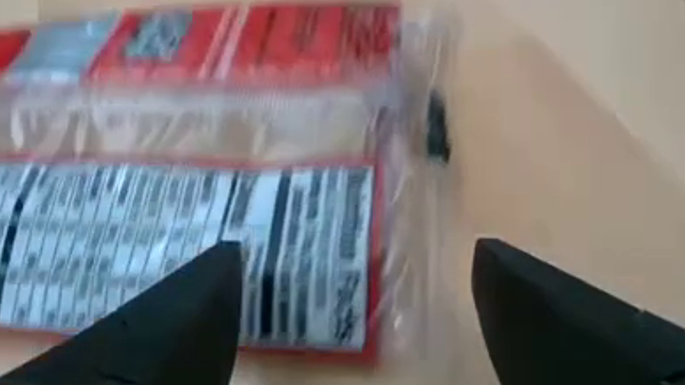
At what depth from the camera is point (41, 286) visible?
0.397ft

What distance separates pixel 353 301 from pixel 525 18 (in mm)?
105

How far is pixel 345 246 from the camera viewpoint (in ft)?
0.384

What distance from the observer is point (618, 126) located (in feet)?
0.461

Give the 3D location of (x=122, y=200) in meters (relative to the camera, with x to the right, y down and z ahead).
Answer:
(-0.051, 0.002, 0.129)

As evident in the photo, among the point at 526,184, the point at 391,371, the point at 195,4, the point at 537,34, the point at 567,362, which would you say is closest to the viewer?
the point at 567,362

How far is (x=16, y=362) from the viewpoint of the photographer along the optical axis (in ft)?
0.406

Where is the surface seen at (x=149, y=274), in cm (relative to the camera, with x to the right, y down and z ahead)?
(-4.1, 1.7, 11.9)

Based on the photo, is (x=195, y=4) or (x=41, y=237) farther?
(x=195, y=4)

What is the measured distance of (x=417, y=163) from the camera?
13.3cm

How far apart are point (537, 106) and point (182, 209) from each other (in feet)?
0.301

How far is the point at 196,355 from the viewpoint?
0.251ft

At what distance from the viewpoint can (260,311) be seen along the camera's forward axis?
0.113 metres

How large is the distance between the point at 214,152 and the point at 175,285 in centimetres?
5.5

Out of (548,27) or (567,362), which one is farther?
(548,27)

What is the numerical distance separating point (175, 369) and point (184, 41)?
0.376ft

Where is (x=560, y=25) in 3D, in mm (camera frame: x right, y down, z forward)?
(62, -48, 165)

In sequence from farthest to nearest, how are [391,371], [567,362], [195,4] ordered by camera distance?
[195,4]
[391,371]
[567,362]

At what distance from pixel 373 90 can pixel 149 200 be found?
0.059 meters

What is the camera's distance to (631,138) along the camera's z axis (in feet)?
0.452

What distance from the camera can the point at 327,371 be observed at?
0.114 metres

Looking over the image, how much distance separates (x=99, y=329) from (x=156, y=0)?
165 millimetres
